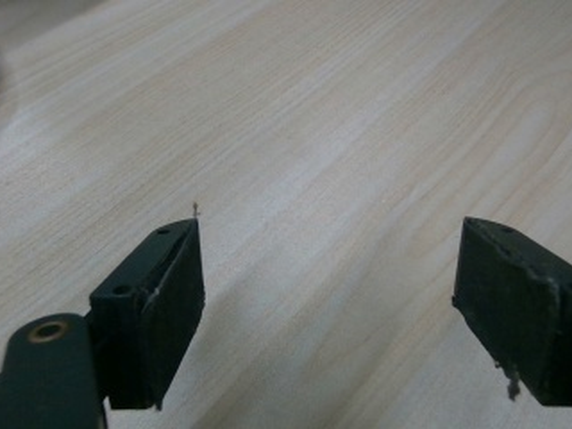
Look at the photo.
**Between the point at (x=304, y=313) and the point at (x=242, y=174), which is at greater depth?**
That would be the point at (x=242, y=174).

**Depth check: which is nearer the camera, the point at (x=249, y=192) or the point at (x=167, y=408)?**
That would be the point at (x=167, y=408).

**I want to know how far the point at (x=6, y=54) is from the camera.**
6.5 in.

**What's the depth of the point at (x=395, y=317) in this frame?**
Close to 4.7 in.

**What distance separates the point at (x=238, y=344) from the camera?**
The point at (x=238, y=344) sits about 4.5 in away.

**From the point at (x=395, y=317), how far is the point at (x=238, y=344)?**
Roughly 1.9 in.

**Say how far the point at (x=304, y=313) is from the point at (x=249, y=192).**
About 1.8 in, straight-line.

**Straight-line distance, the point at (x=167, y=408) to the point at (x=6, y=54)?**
Around 6.2 in, point to point.

